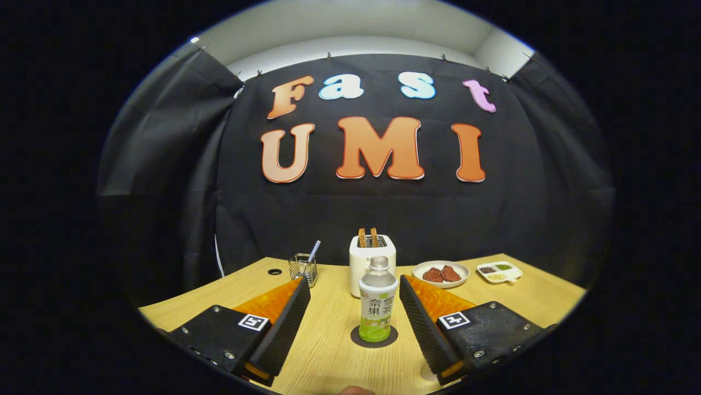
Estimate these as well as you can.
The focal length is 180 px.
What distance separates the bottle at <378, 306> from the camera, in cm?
20 cm.

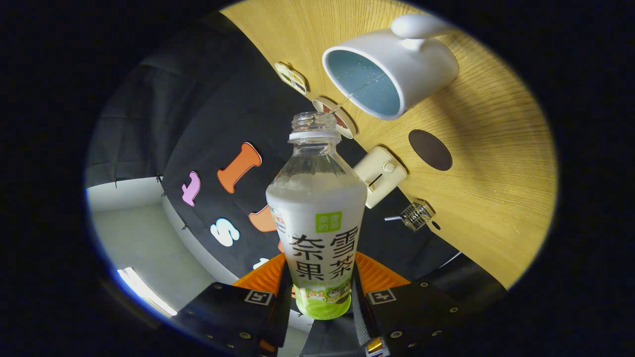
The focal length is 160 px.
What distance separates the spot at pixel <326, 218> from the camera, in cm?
7 cm.

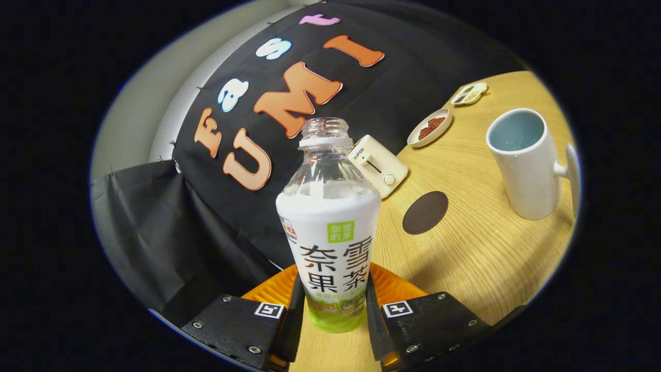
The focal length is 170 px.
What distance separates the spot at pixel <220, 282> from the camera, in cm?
56 cm.

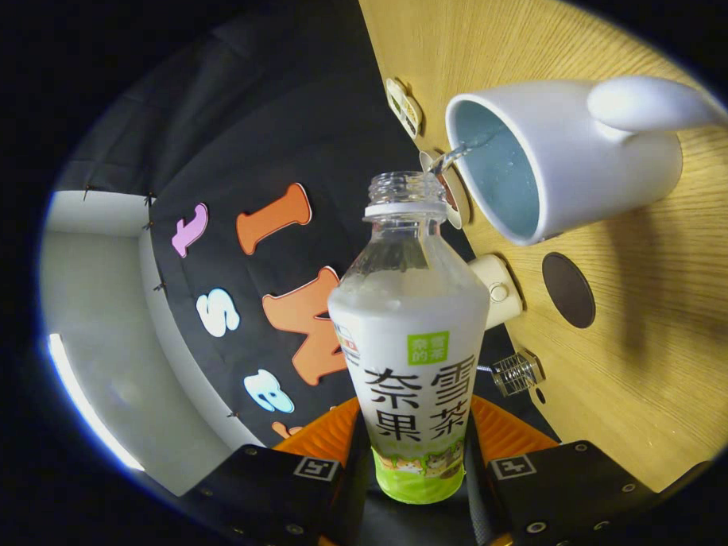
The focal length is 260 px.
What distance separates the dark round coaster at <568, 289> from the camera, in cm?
20 cm.

